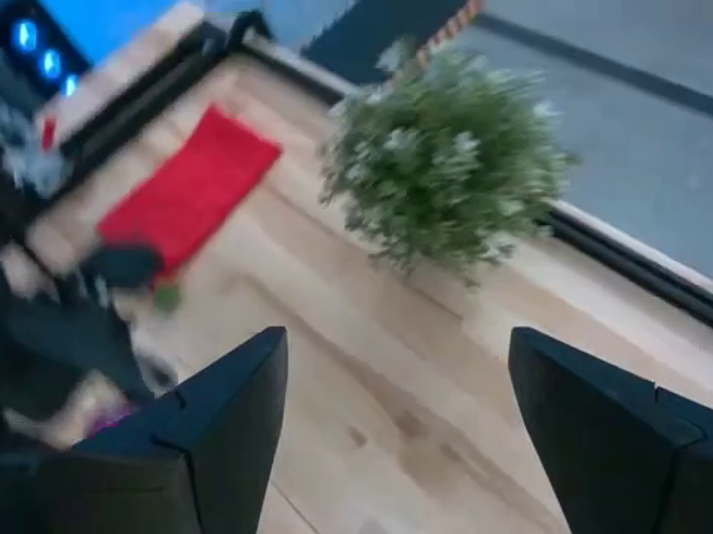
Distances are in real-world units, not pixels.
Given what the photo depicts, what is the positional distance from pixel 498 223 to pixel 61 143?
631 millimetres

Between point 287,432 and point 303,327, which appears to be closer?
point 287,432

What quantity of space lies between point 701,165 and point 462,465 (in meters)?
1.533

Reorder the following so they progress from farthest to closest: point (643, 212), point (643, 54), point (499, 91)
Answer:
point (643, 54) > point (643, 212) > point (499, 91)

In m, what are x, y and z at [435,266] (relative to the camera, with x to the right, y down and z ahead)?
(0.084, -0.001, 0.506)

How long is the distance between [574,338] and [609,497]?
0.407m

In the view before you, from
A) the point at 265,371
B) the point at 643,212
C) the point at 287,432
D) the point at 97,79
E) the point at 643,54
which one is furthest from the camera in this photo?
the point at 643,54

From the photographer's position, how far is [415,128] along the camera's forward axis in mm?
330

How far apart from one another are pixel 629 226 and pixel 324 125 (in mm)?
1165

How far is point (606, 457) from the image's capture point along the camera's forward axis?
0.238 feet

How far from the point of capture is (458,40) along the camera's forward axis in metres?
1.943

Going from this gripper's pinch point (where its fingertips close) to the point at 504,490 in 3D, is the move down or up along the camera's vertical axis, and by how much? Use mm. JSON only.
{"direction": "down", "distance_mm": 168}

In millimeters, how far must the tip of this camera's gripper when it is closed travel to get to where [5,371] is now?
239

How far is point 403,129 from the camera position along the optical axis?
333 mm

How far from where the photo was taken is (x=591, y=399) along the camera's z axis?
76 millimetres

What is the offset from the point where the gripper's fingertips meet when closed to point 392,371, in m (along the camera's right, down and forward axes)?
(0.023, 0.082, 0.355)

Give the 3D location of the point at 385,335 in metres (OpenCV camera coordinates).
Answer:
(0.029, 0.069, 0.481)

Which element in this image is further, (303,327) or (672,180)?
(672,180)

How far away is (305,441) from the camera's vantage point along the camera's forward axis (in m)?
0.449

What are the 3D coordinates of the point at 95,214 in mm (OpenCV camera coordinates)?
(-341, -69, 636)

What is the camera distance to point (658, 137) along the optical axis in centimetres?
155.1

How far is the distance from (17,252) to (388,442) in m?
0.539

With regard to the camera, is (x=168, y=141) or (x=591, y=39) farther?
(x=591, y=39)

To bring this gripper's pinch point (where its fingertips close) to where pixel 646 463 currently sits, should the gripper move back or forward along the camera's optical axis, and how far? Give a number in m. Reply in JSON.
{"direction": "back", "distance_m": 0.044}

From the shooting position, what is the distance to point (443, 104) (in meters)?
0.325

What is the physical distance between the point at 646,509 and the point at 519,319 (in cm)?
41.5

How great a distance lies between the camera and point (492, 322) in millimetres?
467
